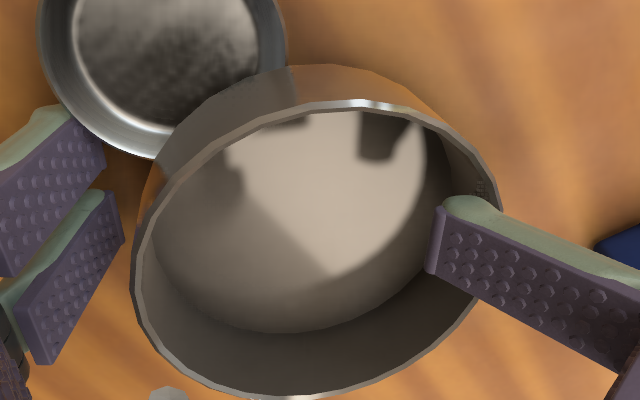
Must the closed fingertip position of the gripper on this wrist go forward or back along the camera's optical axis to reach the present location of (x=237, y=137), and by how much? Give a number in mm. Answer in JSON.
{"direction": "back", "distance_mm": 38}

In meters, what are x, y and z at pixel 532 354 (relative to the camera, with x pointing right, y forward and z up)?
(0.085, 0.190, -0.062)

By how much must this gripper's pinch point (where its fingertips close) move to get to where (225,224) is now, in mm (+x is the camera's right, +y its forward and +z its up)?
(-22, 2, -11)

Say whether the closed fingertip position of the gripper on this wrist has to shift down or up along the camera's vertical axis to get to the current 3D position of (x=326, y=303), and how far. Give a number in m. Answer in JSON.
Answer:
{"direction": "down", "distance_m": 0.039}

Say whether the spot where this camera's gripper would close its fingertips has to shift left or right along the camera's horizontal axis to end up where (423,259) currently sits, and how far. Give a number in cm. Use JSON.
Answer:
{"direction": "right", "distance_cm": 4.0}

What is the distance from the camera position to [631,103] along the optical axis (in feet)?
0.444

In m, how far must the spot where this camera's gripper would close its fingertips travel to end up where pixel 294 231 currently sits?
0.016

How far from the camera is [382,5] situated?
0.397 ft

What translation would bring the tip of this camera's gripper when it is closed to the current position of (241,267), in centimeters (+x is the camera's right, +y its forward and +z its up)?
(-1.9, 1.1, -2.4)

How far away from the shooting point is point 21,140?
10.2 cm

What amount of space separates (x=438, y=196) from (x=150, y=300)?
0.289 ft

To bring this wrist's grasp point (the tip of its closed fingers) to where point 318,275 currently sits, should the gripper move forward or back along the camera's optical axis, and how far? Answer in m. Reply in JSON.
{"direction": "forward", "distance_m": 0.020}

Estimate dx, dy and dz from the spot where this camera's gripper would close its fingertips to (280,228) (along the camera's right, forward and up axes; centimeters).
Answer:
(-0.7, 0.7, -1.2)

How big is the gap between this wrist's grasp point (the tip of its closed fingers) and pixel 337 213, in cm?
1.5

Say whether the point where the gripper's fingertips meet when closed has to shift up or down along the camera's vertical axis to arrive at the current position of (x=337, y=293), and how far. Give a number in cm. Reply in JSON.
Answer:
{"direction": "down", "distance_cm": 3.5}

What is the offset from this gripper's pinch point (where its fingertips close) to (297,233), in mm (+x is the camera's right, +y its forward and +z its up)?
(-2, 9, -14)

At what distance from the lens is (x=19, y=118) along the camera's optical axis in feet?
0.446

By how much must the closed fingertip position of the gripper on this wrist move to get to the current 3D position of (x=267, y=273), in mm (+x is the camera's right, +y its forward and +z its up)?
(-11, 15, -26)

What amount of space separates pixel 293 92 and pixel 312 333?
94mm

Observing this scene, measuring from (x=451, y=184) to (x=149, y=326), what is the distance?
94mm
